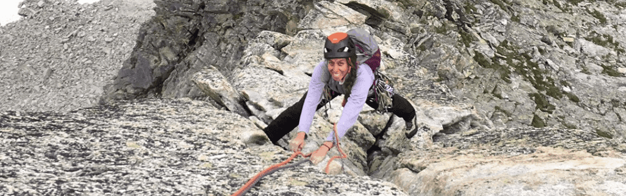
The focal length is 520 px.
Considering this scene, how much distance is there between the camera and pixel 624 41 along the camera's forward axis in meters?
25.6

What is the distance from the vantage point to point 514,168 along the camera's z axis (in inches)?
321

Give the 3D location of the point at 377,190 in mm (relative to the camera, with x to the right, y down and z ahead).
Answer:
(864, 1237, 6975)

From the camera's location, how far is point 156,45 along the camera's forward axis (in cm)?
3868

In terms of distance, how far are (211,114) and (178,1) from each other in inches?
1162

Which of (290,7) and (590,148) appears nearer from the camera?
(590,148)

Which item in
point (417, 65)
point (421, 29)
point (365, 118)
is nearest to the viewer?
point (365, 118)

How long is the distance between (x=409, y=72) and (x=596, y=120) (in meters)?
9.62

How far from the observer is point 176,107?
34.3 ft

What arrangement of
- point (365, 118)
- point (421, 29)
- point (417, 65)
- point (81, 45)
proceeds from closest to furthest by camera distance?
1. point (365, 118)
2. point (417, 65)
3. point (421, 29)
4. point (81, 45)

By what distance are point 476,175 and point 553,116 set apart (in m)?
12.8

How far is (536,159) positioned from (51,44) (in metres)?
47.0

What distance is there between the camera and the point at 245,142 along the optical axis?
8.61 metres

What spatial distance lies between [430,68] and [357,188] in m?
12.1

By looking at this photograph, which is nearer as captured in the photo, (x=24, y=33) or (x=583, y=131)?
(x=583, y=131)

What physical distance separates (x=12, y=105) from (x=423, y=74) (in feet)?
132

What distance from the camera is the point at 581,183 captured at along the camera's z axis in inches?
283

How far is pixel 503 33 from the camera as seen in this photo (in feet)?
73.0

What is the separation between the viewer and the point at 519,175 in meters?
7.73

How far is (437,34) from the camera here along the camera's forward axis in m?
19.8

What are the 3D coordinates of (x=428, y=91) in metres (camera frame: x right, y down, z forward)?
(3.02, -0.16, 13.75)

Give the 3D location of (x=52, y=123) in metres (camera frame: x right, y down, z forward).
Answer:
(-4.17, 0.41, 8.20)
